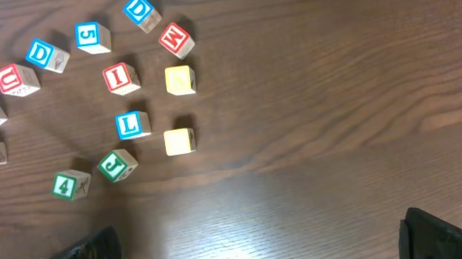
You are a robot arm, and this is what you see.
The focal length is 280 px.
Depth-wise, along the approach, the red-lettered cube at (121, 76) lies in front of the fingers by 276mm.
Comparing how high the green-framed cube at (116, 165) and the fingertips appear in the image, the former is higher.
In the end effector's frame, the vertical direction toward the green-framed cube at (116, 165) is down.
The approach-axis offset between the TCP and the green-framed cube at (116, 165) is 232mm.
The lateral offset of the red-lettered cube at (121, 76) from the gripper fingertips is 167mm left.
